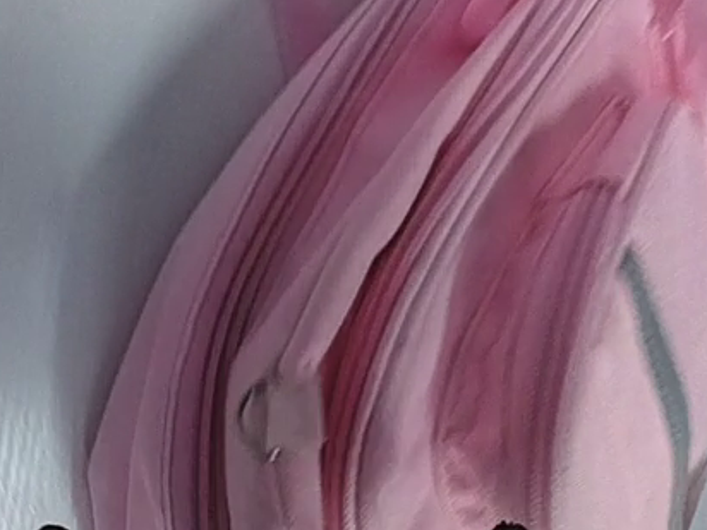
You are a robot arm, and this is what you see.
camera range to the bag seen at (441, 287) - 13.0cm
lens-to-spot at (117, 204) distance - 14.7cm
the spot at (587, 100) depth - 15.4cm
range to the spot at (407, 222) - 13.3cm
